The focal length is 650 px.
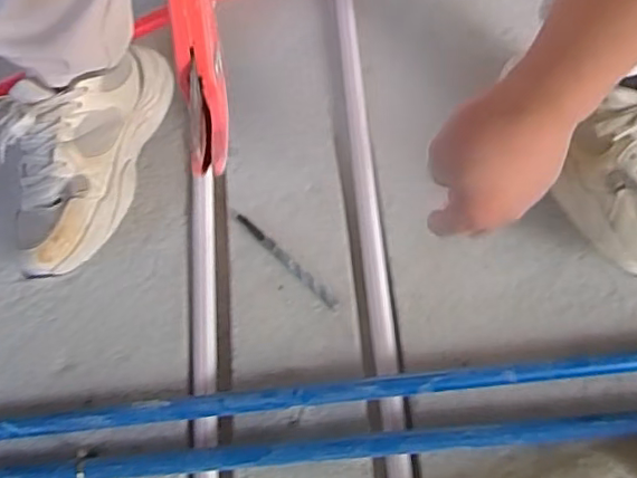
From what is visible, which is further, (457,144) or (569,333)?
(569,333)

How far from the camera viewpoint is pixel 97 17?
1.838ft

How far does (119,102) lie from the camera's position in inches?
25.86

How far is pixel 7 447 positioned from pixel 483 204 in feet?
1.523

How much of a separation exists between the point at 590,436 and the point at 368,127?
0.379 metres

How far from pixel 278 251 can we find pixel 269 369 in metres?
0.118

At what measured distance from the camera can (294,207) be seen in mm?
688

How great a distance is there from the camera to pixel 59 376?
2.025 ft

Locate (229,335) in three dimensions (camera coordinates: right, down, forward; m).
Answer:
(-0.086, 0.094, 0.631)

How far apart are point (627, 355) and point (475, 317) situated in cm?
13.5

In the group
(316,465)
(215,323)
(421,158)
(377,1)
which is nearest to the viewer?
(316,465)

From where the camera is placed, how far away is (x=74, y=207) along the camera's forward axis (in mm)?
597

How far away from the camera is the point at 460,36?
79.1 centimetres

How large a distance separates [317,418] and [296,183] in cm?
25.1

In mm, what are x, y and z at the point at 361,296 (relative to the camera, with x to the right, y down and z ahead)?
(43, 57, 649)

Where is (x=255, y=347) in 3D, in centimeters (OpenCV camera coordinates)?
(-6.1, 10.5, 62.5)

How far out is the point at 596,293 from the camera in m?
0.633

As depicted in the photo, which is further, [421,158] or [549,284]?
[421,158]

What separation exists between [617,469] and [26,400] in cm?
53.3

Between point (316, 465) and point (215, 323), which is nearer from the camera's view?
point (316, 465)

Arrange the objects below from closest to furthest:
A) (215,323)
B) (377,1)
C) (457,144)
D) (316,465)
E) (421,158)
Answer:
(457,144) < (316,465) < (215,323) < (421,158) < (377,1)

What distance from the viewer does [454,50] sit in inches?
30.63

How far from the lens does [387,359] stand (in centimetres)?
61.9
